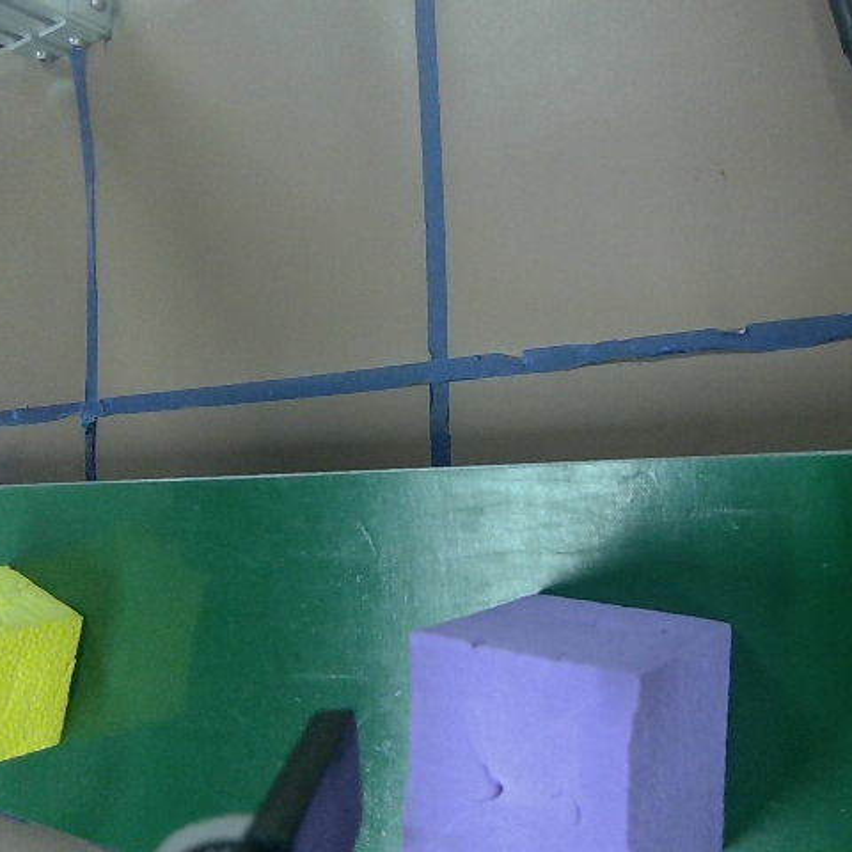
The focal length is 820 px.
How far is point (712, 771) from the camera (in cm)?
20.1
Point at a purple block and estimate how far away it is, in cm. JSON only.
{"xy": [567, 748], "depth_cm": 16.5}
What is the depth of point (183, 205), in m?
0.42
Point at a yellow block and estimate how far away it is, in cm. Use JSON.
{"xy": [11, 666], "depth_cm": 31.7}
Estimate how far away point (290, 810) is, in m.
0.11
